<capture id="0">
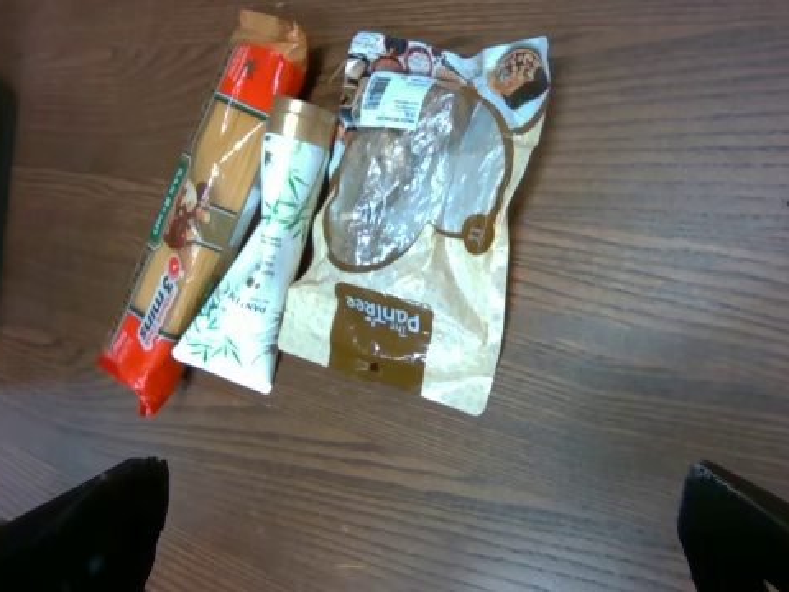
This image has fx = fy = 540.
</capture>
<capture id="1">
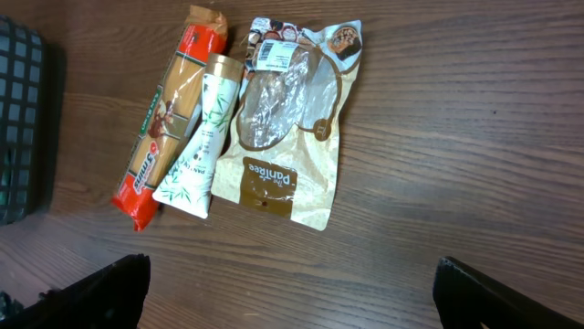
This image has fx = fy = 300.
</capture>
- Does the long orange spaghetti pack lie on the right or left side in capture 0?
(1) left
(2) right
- 1
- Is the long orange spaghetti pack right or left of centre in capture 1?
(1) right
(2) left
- 2
